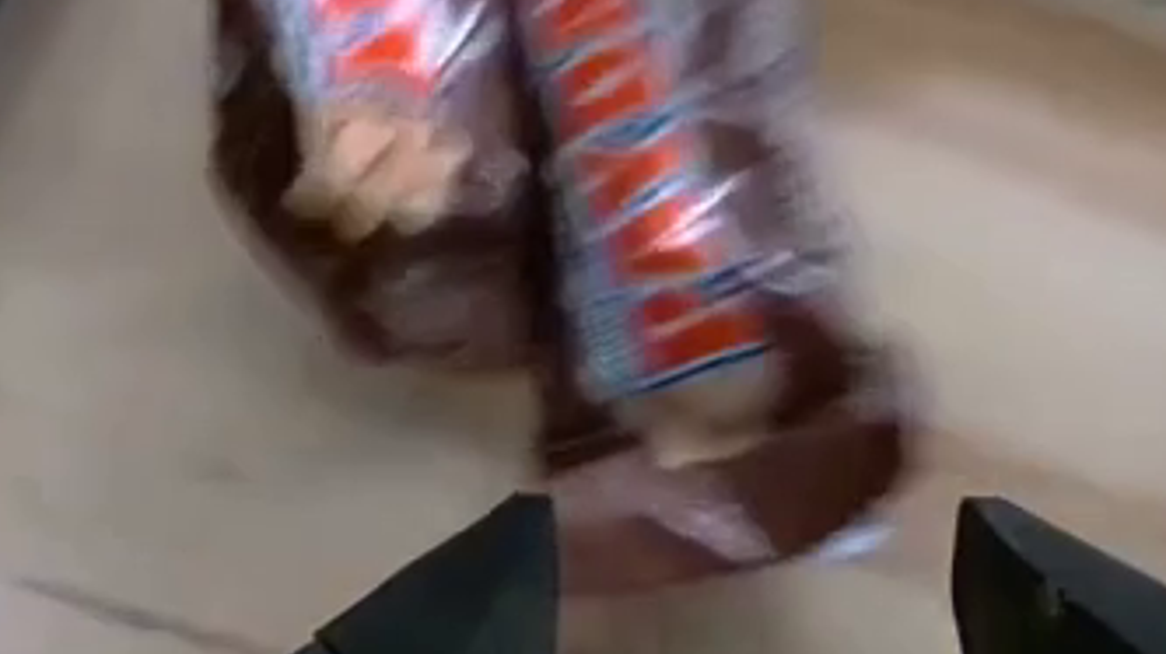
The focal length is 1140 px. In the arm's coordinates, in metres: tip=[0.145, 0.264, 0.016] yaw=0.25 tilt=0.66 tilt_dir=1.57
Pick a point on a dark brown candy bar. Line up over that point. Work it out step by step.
Dark brown candy bar: pixel (372, 173)
Spot straight below the gripper: (730, 574)
Offset right in the image: about -0.040 m
Offset up in the image: about 0.038 m
Image right, in the arm's axes = (cos(yaw), sin(yaw)) = (cos(0.25), sin(0.25)) = (0.969, 0.247)
Image up, in the arm's axes = (-sin(yaw), cos(yaw)) = (-0.247, 0.969)
Move = offset right * image right + offset up * image up = -0.040 * (0.969, 0.247) + 0.038 * (-0.247, 0.969) = (-0.048, 0.027) m
Target = tip + move = (0.145, 0.264) + (-0.048, 0.027) = (0.097, 0.291) m
Length of the move = sqrt((-0.048)^2 + 0.027^2) = 0.055 m
Already lined up (within 0.02 m)? 0.055 >= 0.02, so no
